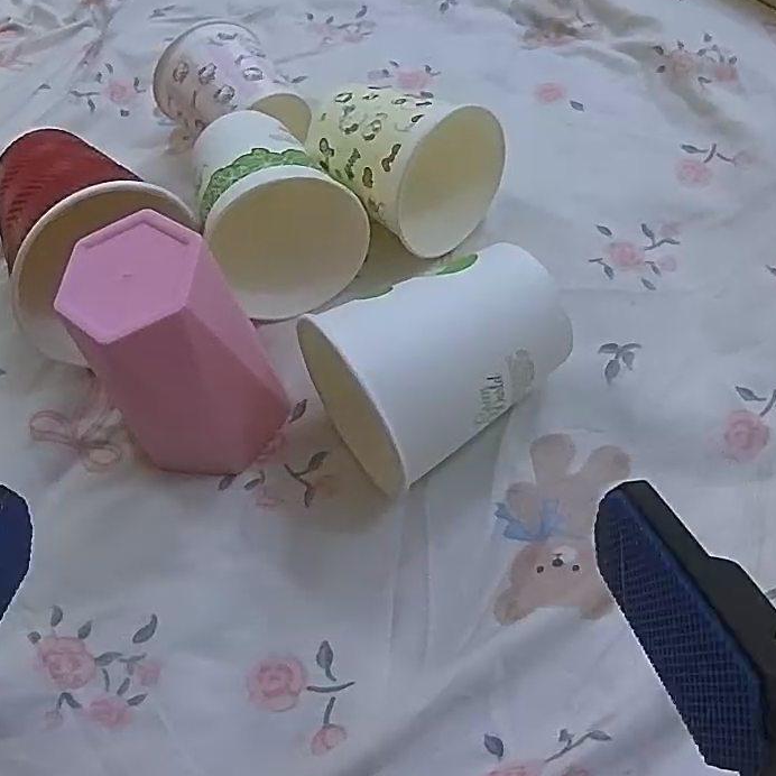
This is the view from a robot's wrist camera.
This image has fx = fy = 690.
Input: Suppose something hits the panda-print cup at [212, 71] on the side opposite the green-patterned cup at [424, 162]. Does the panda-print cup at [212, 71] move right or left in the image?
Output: Right
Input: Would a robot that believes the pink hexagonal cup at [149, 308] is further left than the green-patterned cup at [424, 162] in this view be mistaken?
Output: No
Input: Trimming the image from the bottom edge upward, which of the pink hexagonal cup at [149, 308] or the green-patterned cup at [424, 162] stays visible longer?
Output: The green-patterned cup
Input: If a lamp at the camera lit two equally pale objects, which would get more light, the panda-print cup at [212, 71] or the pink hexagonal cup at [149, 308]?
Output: The pink hexagonal cup
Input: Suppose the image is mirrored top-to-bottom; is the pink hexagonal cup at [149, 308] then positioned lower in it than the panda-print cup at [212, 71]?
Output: No
